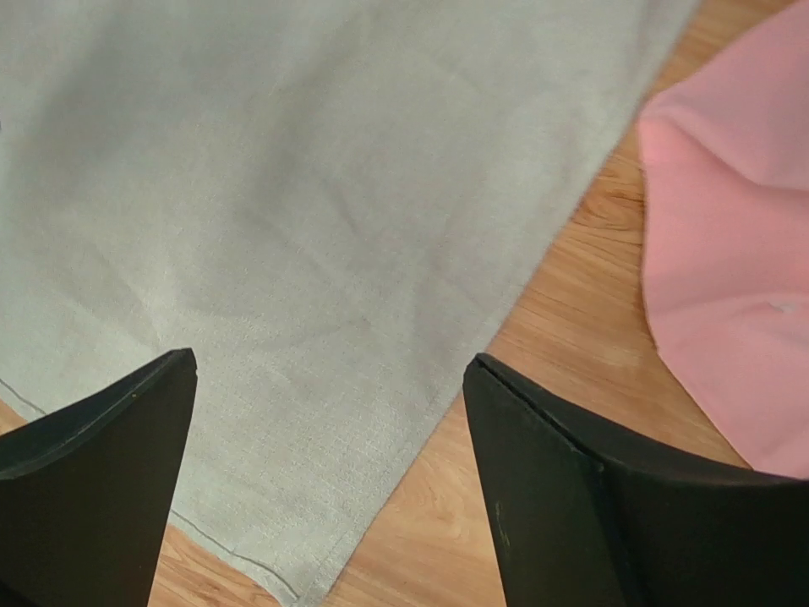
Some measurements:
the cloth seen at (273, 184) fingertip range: 19.8cm
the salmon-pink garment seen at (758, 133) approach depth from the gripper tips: 14.4cm
